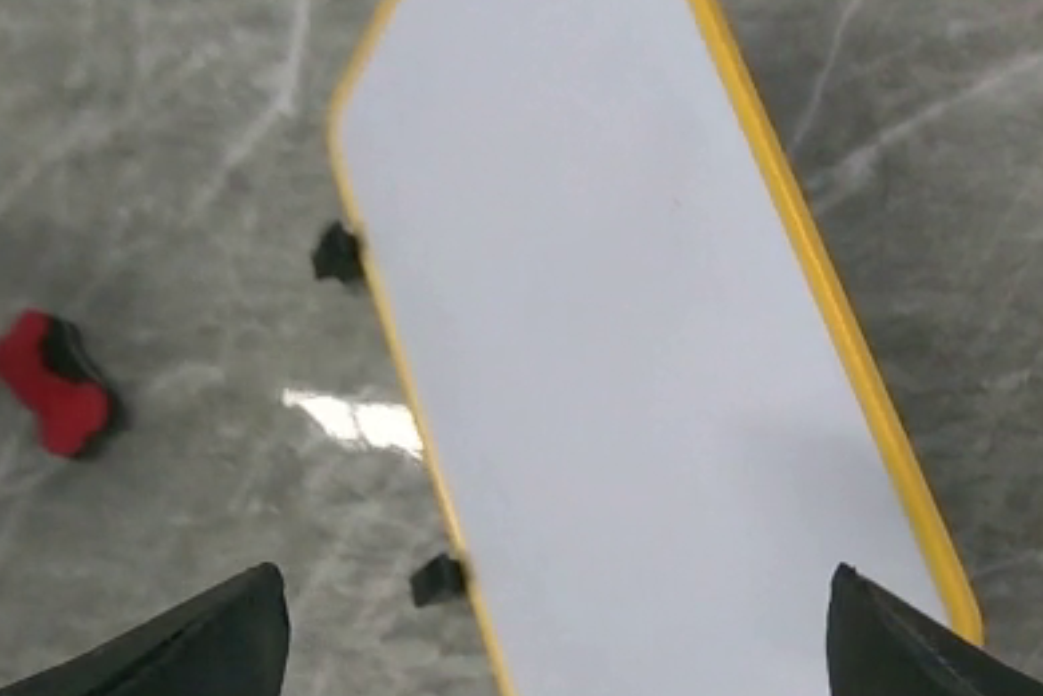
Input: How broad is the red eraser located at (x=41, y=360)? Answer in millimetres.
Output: 36 millimetres
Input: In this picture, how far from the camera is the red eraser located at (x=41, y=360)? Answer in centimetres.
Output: 47.8 centimetres
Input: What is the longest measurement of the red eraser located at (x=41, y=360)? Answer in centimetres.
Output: 6.7 centimetres
